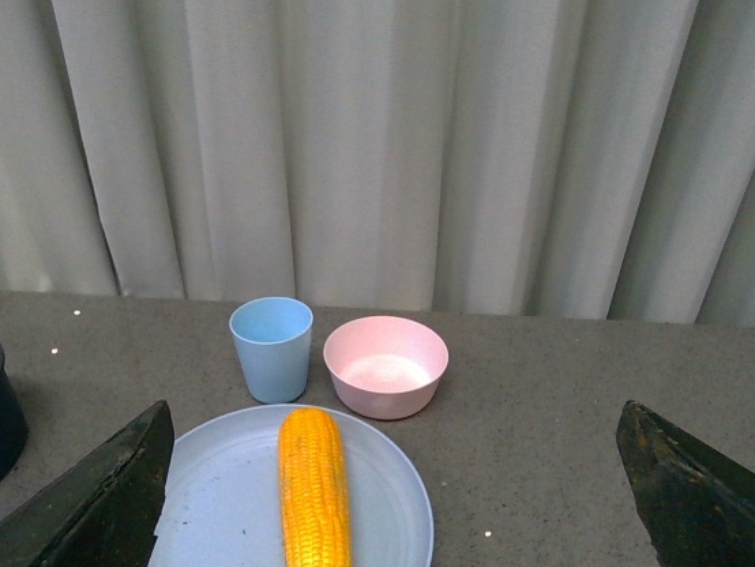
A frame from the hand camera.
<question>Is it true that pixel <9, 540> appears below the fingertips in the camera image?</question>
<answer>Yes</answer>
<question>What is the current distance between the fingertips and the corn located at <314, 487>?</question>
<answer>Roughly 306 millimetres</answer>
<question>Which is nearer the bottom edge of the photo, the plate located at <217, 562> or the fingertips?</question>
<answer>The plate located at <217, 562></answer>
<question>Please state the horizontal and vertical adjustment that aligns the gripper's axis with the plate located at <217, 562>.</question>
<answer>Left: 96 millimetres and down: 287 millimetres</answer>
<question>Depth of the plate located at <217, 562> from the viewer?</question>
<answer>Roughly 382 millimetres</answer>
